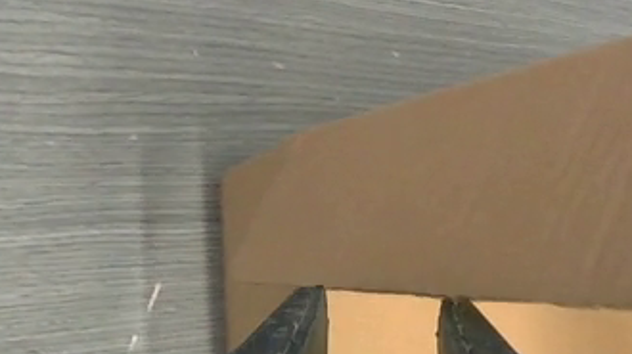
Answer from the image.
Aligning the TCP with the paper box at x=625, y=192 requires a shift to the right.
The paper box lies at roughly 5.1 inches from the camera.
